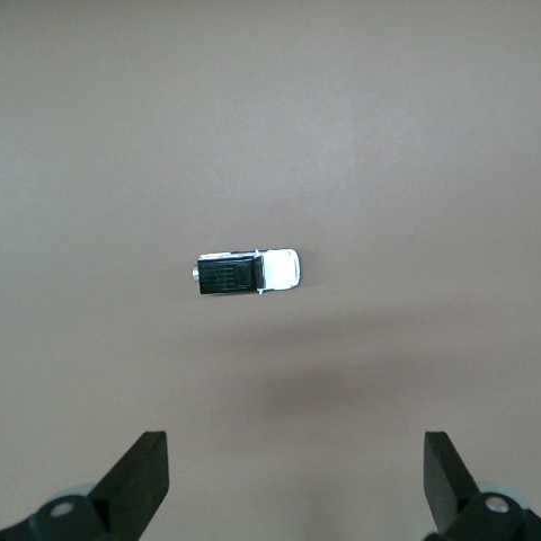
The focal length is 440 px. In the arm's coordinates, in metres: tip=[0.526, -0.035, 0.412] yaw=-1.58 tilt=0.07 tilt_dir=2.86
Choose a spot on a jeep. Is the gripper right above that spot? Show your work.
Jeep: at (248, 272)
Where the gripper would land: (323, 272)
Error right in the image ≈ -0.091 m
Error up in the image ≈ 0.008 m
Image right, in the arm's axes = (cos(yaw), sin(yaw)) = (cos(-1.58), sin(-1.58)) = (-0.009, -1.000)
Image up, in the arm's axes = (-sin(yaw), cos(yaw)) = (1.000, -0.009)
Move = error right * image right + error up * image up = -0.091 * (-0.009, -1.000) + 0.008 * (1.000, -0.009) = (0.009, 0.091) m
New position = tip + move = (0.526, -0.035) + (0.009, 0.091) = (0.535, 0.056) m
Distance to move = sqrt(0.009^2 + 0.091^2) = 0.091 m
Lined up (within 0.02 m)? 0.091 >= 0.02, so no
